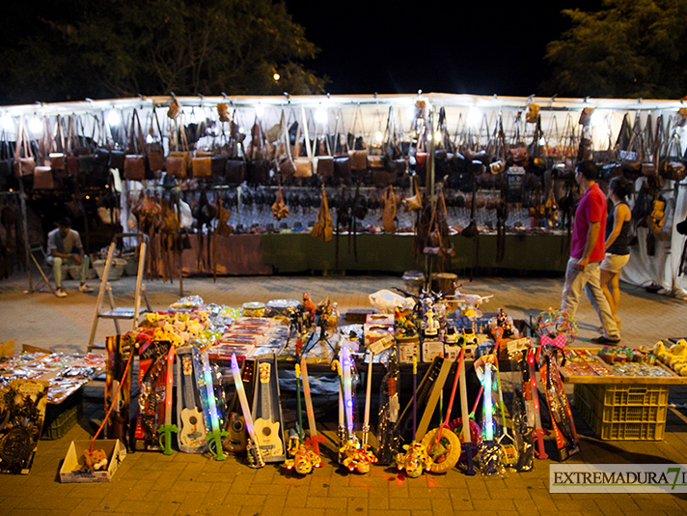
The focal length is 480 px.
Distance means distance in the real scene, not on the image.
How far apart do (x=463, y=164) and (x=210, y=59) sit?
30.5ft

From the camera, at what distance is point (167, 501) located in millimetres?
2966

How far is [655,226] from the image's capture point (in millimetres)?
7632

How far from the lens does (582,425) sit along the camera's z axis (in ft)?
12.6

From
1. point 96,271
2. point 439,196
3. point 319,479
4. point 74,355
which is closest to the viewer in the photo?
point 319,479

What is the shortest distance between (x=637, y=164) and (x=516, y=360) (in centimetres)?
483

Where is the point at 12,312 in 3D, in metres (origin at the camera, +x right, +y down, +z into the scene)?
(-5.24, 0.86, 7.66)

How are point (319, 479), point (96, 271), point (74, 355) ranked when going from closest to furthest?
point (319, 479), point (74, 355), point (96, 271)

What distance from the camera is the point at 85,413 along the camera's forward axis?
4215mm

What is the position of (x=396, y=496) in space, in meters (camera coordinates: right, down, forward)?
(0.33, 1.49, 2.98)

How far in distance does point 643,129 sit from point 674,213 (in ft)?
5.52

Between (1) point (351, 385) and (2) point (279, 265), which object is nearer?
(1) point (351, 385)

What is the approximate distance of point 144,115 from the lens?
23.1 ft

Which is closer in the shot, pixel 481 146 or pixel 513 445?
pixel 513 445

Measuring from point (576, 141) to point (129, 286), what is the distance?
8407 millimetres

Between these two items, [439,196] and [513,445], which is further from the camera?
[439,196]

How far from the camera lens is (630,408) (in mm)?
3556

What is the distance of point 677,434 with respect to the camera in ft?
12.1

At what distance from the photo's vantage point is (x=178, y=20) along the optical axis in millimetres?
11844

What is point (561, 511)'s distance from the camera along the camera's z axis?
2.82m

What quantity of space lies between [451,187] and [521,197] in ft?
4.65

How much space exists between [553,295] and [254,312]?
5.99 meters

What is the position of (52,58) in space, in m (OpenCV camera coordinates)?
(-6.85, -4.70, 11.40)
